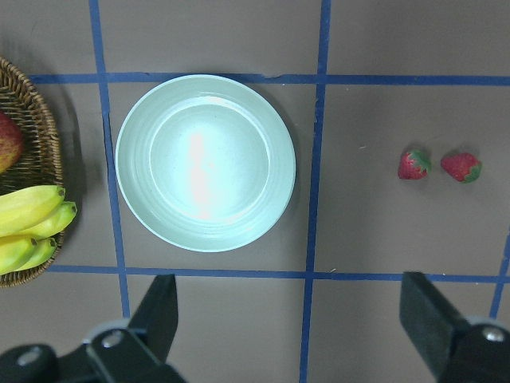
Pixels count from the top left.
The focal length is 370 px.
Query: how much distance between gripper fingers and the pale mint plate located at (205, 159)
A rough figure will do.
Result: around 28 centimeters
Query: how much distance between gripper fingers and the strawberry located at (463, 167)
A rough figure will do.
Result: around 31 centimeters
